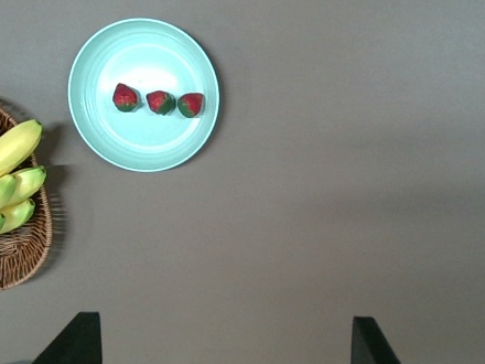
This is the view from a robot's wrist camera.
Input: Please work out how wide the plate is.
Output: 19.6 cm
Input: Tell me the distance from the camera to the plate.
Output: 56.5 cm
